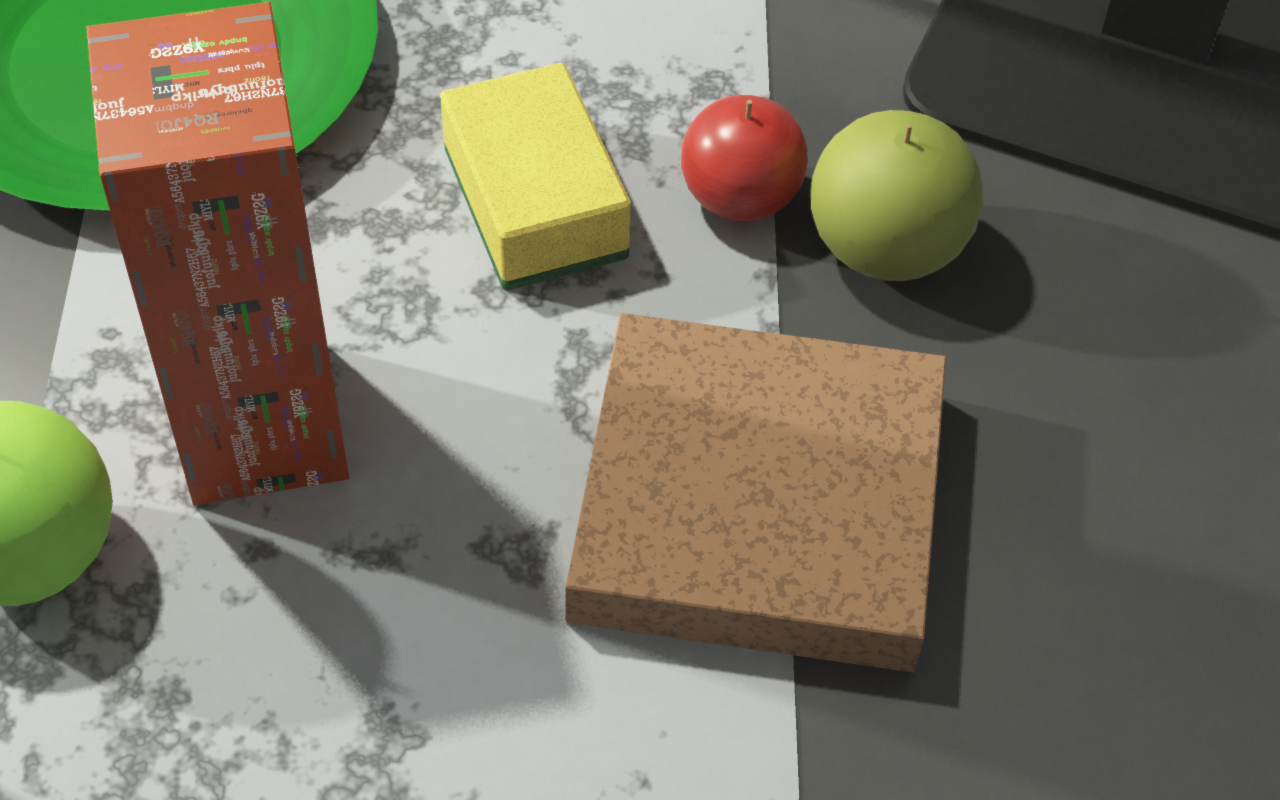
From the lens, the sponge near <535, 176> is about 95 cm away.
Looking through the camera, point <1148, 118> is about 102 cm away.
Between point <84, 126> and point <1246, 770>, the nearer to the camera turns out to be point <1246, 770>.
